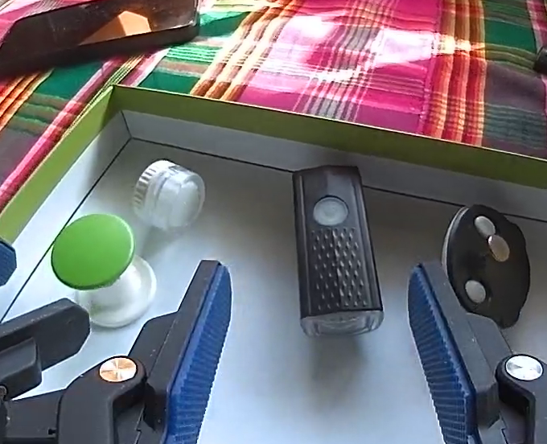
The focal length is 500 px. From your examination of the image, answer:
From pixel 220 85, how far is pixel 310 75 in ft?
0.17

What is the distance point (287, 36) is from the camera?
294 millimetres

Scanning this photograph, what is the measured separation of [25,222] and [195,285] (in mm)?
119

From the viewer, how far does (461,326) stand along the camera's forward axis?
91 mm

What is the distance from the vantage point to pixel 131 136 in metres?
0.25

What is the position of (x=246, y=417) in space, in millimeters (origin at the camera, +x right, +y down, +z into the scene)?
(-10, 68, 162)

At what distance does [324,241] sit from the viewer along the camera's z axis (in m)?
0.17

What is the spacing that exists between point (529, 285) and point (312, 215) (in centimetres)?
9.1

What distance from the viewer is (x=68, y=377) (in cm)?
17.4

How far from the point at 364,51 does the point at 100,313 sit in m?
0.21

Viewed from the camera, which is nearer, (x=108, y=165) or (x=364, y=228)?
(x=364, y=228)

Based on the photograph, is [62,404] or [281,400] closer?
[62,404]

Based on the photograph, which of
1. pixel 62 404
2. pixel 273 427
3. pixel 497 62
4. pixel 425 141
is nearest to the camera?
pixel 62 404

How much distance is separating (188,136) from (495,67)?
0.18 m

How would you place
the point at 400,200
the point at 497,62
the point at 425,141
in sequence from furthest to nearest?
the point at 497,62 → the point at 400,200 → the point at 425,141

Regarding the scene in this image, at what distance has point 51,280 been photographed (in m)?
0.20

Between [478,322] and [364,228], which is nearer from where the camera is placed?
[478,322]

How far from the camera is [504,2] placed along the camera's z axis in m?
0.31

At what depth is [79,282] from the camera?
6.45 inches

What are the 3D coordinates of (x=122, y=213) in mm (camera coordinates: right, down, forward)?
(-69, -3, 221)

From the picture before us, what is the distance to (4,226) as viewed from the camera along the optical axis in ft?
0.59

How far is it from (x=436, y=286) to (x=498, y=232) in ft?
0.28

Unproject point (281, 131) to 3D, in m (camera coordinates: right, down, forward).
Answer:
(0.003, -0.038, 0.208)
